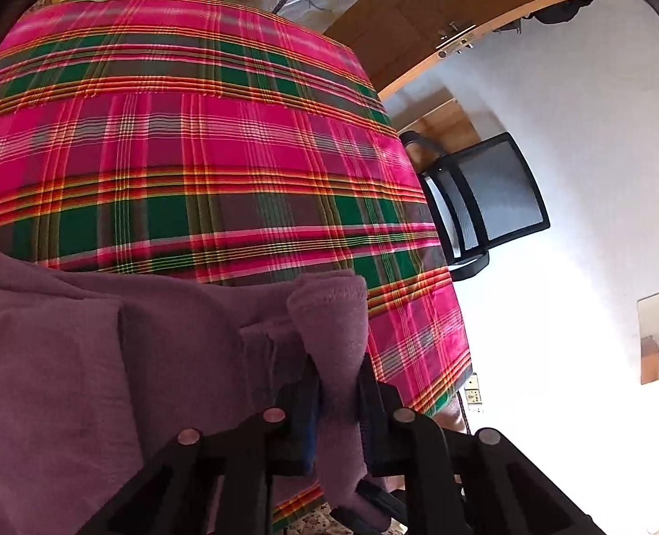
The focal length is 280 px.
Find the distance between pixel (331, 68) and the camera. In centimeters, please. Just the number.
42.2
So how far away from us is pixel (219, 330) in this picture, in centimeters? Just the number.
18.1
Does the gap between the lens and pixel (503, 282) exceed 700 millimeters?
Yes
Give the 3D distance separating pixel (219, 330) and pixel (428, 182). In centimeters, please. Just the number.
124.5
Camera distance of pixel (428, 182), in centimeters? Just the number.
121.2
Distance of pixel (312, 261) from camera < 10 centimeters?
No
